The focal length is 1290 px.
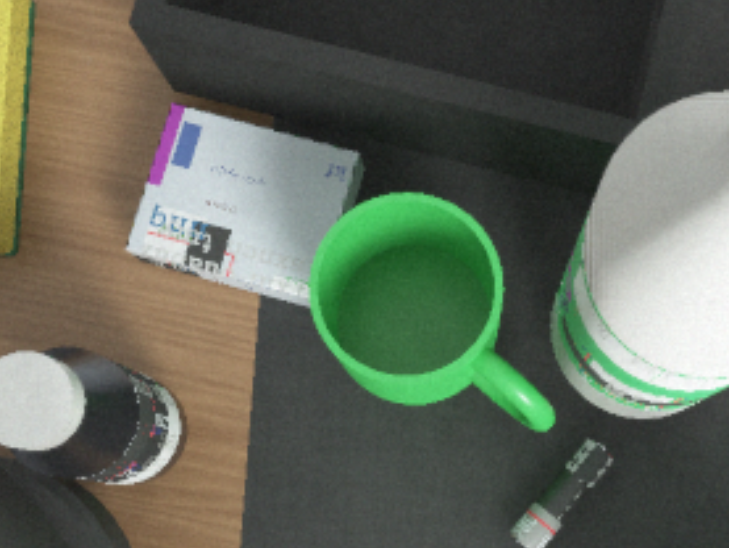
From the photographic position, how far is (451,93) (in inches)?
18.78

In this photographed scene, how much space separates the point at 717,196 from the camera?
296mm

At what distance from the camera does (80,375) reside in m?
0.43

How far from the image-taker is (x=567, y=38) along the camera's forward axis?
1.815 ft

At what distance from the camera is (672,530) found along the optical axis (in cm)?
51.3

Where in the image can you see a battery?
(561, 496)
